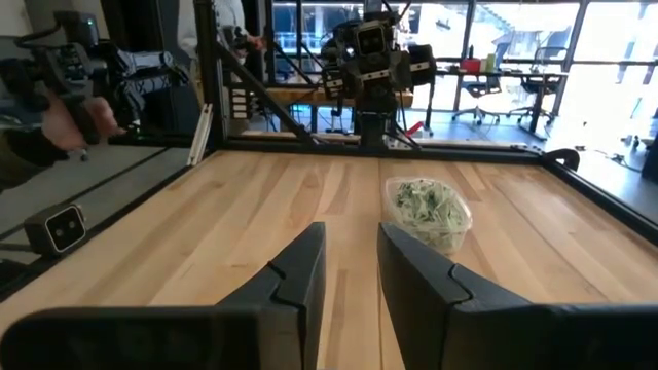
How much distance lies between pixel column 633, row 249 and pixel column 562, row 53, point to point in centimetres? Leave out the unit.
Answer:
442.0
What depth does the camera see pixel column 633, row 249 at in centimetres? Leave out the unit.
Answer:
41.7
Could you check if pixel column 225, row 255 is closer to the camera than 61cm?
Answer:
Yes.
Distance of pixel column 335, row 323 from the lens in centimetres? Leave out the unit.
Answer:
30.2
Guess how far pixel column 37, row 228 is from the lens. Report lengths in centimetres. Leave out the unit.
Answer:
35.7
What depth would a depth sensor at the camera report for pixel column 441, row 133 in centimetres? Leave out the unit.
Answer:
360.6
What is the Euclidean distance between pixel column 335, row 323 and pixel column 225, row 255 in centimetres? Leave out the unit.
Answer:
16.4
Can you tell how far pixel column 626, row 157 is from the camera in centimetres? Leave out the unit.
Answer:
315.2
